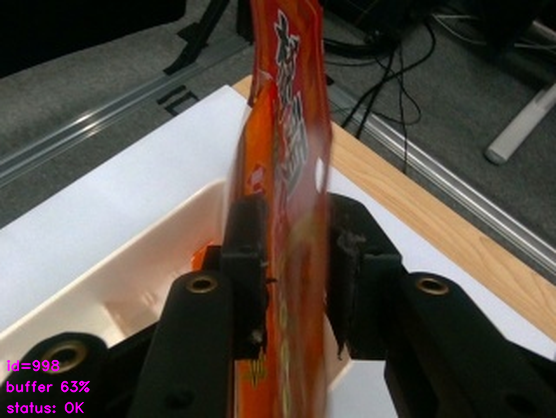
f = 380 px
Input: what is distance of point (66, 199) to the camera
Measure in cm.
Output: 32.0 cm
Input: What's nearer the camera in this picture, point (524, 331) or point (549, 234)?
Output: Point (524, 331)
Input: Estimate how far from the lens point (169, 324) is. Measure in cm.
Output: 6.1 cm
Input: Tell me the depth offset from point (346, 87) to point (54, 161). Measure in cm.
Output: -28.9 cm
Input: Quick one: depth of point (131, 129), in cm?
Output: 116.2 cm
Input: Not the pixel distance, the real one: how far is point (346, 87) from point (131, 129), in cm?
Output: 75.2 cm
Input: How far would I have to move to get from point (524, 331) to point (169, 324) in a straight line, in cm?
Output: 36.2 cm
